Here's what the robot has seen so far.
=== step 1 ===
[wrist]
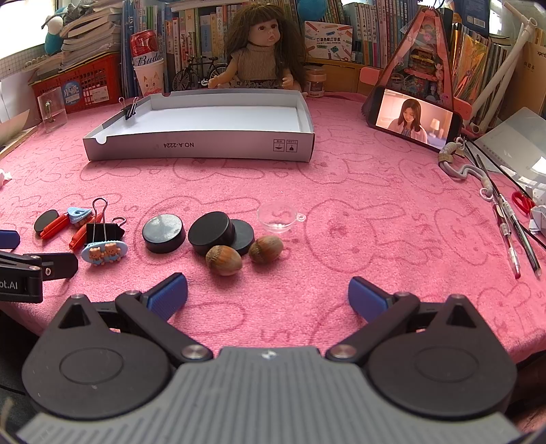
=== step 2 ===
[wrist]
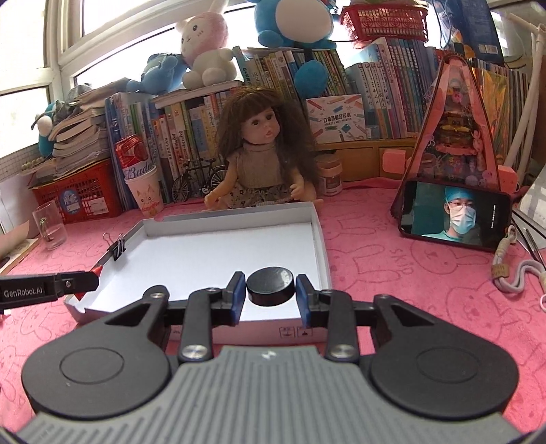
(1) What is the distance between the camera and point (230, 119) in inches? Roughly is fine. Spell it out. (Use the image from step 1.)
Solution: Fifteen inches.
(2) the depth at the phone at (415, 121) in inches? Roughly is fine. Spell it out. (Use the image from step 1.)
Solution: Fourteen inches.
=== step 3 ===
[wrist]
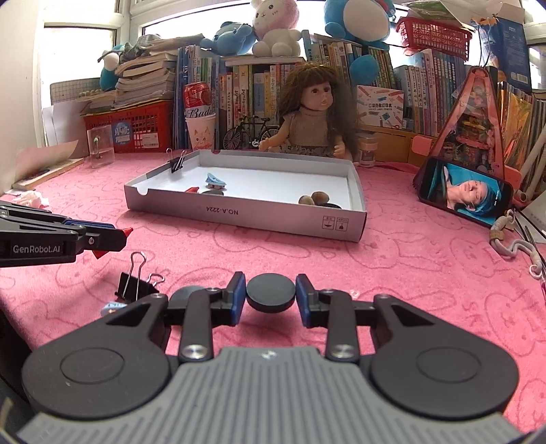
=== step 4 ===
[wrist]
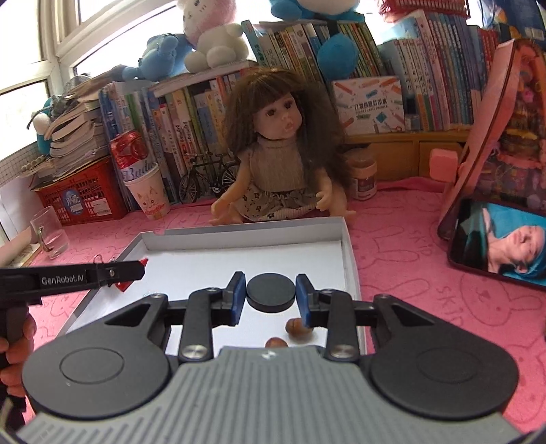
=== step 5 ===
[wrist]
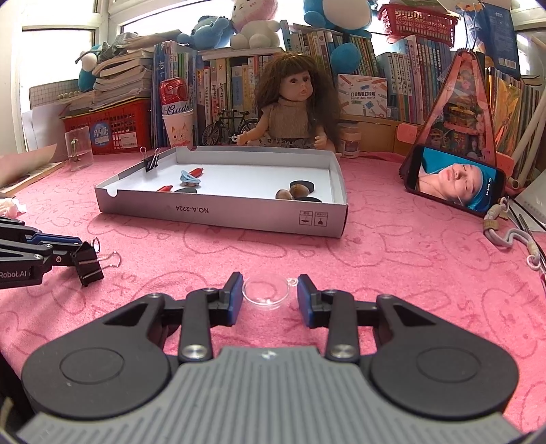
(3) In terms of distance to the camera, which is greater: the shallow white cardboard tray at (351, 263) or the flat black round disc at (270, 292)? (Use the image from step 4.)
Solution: The shallow white cardboard tray.
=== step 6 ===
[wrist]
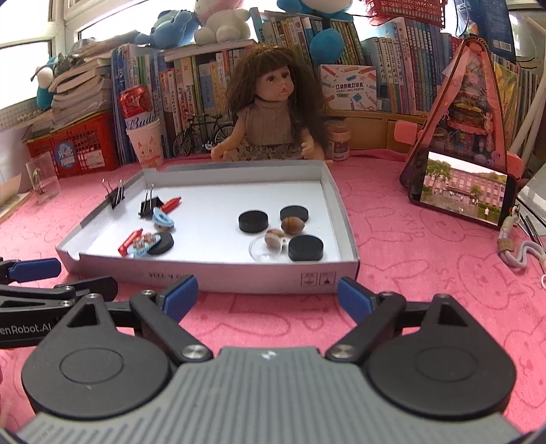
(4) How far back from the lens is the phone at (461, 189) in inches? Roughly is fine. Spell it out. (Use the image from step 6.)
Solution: Eleven inches.
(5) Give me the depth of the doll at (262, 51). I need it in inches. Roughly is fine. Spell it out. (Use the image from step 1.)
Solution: Eighteen inches.
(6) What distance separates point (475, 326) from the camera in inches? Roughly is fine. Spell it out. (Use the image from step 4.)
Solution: Six inches.
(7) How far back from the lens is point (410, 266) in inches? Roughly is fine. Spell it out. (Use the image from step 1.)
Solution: Seven inches.
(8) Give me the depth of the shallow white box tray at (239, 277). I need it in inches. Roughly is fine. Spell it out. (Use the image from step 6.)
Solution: Seven inches.
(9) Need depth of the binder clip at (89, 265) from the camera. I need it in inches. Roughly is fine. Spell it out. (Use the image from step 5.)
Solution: Seven inches.
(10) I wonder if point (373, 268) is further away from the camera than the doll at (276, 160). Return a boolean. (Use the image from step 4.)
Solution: False
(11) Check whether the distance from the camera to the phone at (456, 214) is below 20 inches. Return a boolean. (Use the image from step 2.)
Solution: True
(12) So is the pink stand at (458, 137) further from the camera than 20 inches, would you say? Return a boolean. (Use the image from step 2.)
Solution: False
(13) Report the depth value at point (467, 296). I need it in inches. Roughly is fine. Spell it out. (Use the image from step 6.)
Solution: Seven inches.
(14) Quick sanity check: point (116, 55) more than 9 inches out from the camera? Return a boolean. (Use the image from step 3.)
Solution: True
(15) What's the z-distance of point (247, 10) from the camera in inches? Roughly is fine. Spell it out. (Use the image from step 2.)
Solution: Twenty-one inches.
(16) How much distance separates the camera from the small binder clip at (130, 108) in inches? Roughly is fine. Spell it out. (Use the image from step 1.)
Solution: Fourteen inches.
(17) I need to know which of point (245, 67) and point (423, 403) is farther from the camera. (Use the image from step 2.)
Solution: Point (245, 67).
